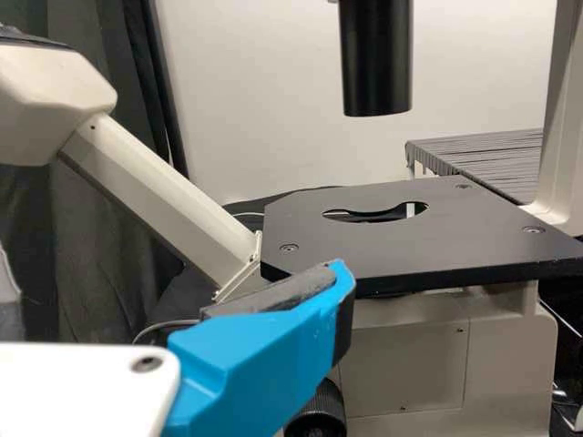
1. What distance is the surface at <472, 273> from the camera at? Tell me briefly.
0.199 metres from the camera.
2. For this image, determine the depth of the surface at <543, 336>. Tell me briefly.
Somewhere near 0.259 metres.
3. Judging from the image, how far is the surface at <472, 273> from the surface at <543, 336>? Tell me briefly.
Somewhere around 0.104 metres.
